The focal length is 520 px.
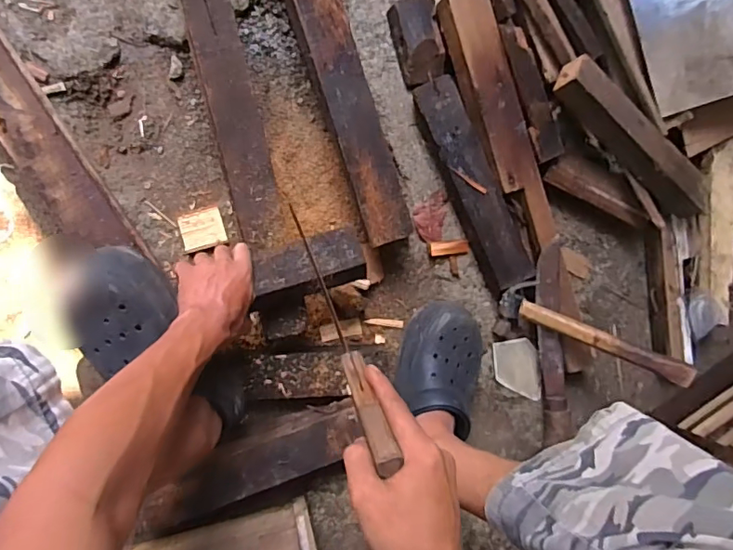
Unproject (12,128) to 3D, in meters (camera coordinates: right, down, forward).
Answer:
(-0.428, -0.177, 0.589)

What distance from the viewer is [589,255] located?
2.821ft

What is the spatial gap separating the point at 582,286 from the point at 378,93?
435mm

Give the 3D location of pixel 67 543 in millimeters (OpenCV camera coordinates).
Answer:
(-162, 145, 270)

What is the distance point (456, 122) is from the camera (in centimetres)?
75.4

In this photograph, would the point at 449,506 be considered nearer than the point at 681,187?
Yes

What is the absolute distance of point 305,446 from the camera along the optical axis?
681 millimetres

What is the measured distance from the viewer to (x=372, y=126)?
676 millimetres

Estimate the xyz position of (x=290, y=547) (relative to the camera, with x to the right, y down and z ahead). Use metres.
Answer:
(-0.097, 0.340, 0.653)

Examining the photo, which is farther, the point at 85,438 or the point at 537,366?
the point at 537,366

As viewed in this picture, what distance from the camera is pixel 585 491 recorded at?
510 mm

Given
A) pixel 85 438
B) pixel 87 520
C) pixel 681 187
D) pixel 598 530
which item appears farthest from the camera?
pixel 681 187

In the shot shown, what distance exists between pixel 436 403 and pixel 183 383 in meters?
0.387

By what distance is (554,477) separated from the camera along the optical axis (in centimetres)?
55.6

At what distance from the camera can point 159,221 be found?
28.57 inches

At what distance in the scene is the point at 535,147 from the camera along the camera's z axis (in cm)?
77.2

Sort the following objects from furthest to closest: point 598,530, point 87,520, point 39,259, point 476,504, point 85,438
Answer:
1. point 39,259
2. point 476,504
3. point 598,530
4. point 85,438
5. point 87,520

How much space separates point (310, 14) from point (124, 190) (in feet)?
1.154

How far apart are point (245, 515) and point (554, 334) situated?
506mm

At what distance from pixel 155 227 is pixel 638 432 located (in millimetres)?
635

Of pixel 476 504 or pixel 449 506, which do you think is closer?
pixel 449 506

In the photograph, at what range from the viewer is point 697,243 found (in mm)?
850

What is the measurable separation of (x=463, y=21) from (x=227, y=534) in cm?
77.7
